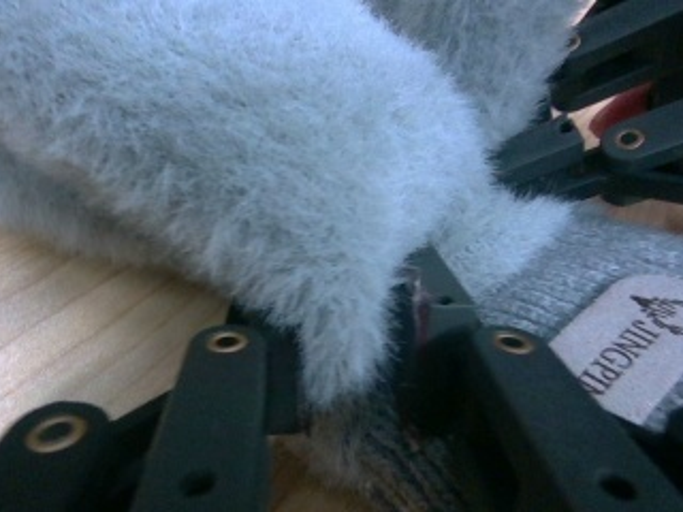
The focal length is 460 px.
Q1. What depth does the camera see the grey knit cuff at pixel x=530, y=278 at? In cm, please.
A1. ~9.9 centimetres

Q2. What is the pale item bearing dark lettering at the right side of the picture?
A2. It is a fabric-like label with printed text and a small dark emblem.

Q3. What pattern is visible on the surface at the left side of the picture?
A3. Wood grain lines

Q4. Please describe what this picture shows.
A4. A close view shows black gripper jaws around a fluffy, pale grey item with grey knitted fabric and a printed label, above a light wooden surface, with more black jointed parts at the upper right.

